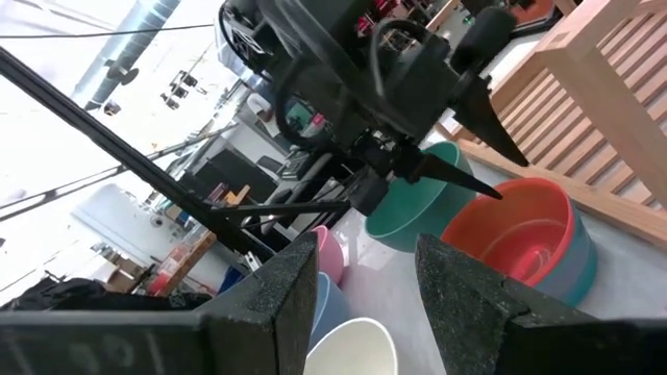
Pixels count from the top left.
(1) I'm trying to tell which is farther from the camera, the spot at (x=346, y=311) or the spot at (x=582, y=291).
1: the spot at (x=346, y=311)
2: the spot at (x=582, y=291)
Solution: 1
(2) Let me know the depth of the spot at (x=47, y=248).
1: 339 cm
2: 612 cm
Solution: 1
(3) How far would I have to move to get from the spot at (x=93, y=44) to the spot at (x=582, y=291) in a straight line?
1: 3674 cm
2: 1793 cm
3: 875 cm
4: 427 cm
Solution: 4
